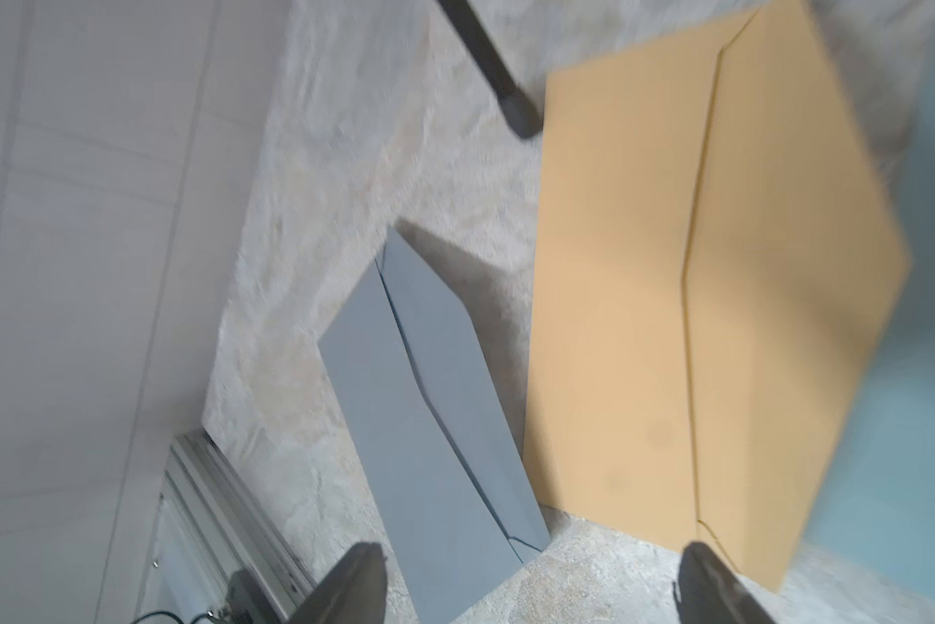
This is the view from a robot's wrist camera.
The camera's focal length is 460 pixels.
(1) Before grasping the envelope at x=721, y=271, does the gripper need to go left?
Solution: No
(2) Up-down offset from the TCP line to the envelope at x=721, y=271, per the wrist camera? Measure in mm. No need to be exact. Number only. Positive means down.
Solution: -9
(3) Tool tip moves 170 millimetres along its heading. Still short of the envelope at x=721, y=271 afterwards?
Solution: No
